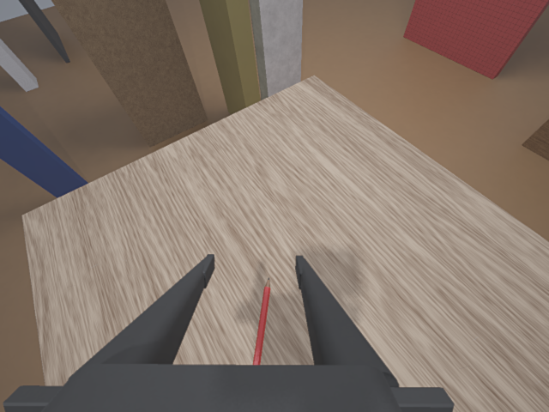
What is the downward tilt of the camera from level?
about 58 degrees
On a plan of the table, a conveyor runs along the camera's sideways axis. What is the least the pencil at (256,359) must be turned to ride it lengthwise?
about 82 degrees
